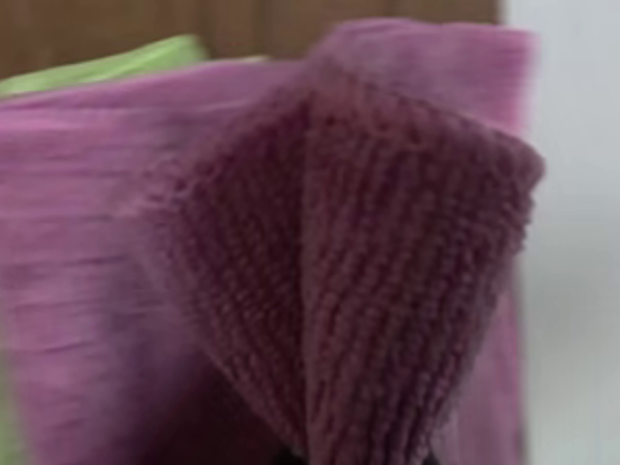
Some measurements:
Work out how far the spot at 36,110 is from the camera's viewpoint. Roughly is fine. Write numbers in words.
Seven inches.
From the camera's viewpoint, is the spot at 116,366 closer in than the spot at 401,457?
No.
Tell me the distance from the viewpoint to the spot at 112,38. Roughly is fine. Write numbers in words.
Eight inches.
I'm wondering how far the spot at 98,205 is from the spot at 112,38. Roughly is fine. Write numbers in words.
Two inches.
